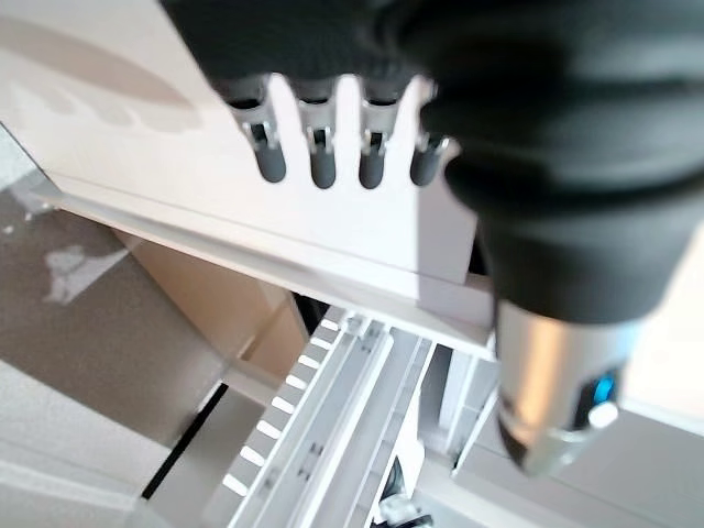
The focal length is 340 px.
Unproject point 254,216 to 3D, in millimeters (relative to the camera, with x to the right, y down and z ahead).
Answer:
(-113, -73, 374)

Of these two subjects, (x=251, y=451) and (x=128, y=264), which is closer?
(x=251, y=451)

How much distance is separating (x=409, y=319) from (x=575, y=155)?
0.980 feet

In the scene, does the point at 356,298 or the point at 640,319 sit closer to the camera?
the point at 640,319

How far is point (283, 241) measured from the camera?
1.254 feet

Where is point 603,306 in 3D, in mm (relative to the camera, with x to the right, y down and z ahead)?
(42, 4, 60)

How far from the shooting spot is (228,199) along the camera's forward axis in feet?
1.232

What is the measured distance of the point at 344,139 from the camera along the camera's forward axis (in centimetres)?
25.1

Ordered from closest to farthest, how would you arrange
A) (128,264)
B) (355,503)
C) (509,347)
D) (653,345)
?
(509,347) < (653,345) < (355,503) < (128,264)

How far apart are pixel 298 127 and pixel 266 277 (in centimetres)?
19.1

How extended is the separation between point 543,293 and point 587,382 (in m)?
0.025

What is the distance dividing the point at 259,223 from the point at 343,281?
113 millimetres

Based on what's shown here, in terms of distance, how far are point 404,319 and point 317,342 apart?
0.162m

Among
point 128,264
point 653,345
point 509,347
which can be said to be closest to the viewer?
point 509,347

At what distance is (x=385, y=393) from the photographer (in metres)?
0.387

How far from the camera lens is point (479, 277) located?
0.965 ft

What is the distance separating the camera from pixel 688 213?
50mm

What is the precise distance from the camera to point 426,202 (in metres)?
0.257

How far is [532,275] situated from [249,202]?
1.123 ft

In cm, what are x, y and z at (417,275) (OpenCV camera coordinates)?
(5.4, -0.7, 31.5)

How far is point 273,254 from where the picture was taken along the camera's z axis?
1.346 ft

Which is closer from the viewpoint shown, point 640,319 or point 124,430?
point 640,319

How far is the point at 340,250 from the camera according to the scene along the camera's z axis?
34.6 cm
